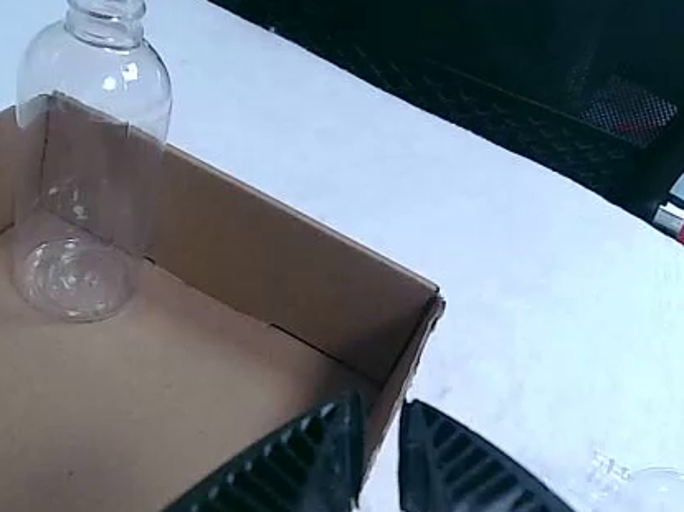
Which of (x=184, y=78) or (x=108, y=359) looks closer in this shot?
(x=108, y=359)

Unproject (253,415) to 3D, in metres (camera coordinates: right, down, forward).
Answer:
(-0.030, 0.054, 0.254)

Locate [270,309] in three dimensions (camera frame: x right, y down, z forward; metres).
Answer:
(-0.027, 0.020, 0.280)

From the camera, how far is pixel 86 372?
0.249 metres

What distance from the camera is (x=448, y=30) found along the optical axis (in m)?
0.583

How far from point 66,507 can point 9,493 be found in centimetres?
1.6

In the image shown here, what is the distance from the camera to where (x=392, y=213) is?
1.226ft

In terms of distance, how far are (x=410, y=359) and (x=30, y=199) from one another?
125 millimetres

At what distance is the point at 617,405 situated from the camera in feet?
1.036

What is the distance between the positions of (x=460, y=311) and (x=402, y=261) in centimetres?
3.6

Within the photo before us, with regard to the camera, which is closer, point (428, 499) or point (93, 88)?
point (428, 499)

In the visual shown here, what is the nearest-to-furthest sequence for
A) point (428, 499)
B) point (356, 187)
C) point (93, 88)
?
1. point (428, 499)
2. point (93, 88)
3. point (356, 187)

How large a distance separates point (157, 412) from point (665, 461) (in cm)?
20.2

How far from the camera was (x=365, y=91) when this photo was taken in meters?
0.462

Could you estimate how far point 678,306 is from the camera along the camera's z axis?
387 mm

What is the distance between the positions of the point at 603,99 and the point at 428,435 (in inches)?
20.00

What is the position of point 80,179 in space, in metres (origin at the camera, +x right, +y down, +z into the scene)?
(-0.076, -0.022, 0.225)

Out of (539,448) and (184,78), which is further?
(184,78)

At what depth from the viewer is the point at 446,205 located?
0.394m

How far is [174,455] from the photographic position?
236 mm

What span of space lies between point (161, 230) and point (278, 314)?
0.172 ft

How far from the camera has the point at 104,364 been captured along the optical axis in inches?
9.96

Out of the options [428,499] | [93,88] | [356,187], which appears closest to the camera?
[428,499]
